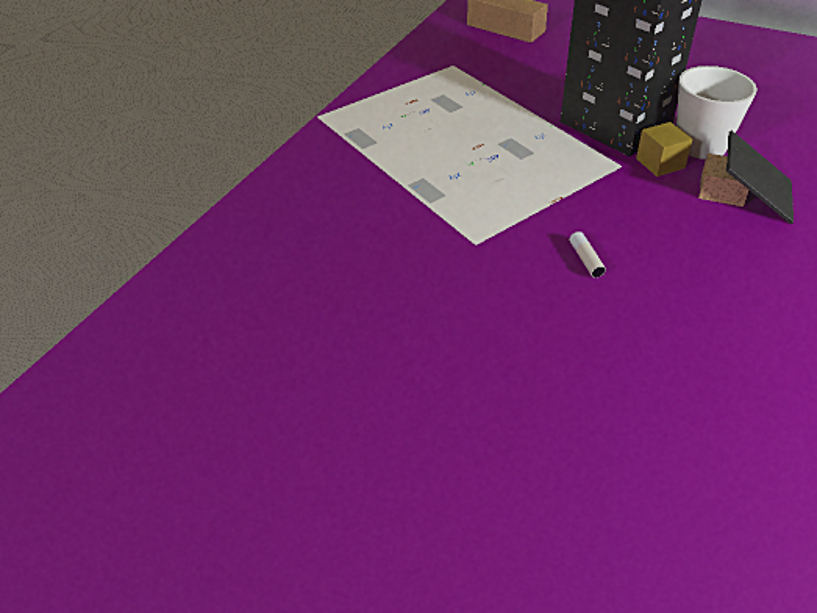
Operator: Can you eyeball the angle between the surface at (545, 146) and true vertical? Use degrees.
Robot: 90°.
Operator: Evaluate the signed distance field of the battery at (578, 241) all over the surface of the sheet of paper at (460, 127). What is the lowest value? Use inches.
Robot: 2.2 in.
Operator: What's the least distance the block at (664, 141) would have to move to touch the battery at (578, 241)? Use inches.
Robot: 5.6 in.
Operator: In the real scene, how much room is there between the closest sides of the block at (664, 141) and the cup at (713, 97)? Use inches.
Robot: 0.5 in.
